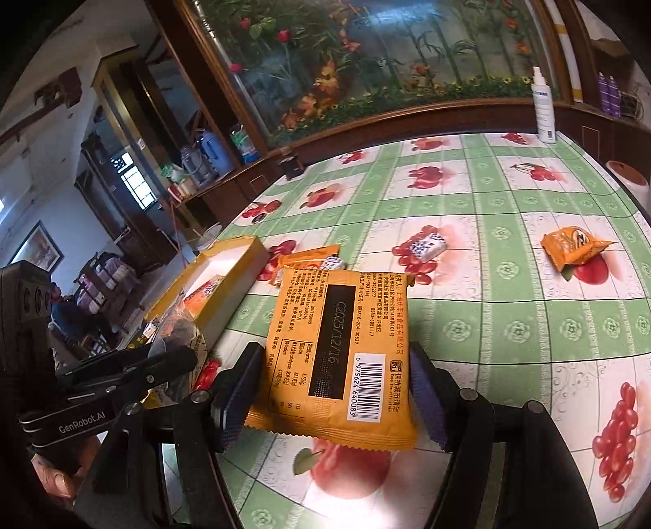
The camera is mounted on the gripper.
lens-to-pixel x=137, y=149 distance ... 150.0 cm
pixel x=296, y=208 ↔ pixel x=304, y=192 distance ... 7.3 cm
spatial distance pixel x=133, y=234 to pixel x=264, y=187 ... 298.3 cm
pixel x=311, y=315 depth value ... 12.2 cm
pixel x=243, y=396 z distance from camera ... 8.3 cm
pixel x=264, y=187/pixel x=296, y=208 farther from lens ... pixel x=264, y=187
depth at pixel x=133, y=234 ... 292.8 cm
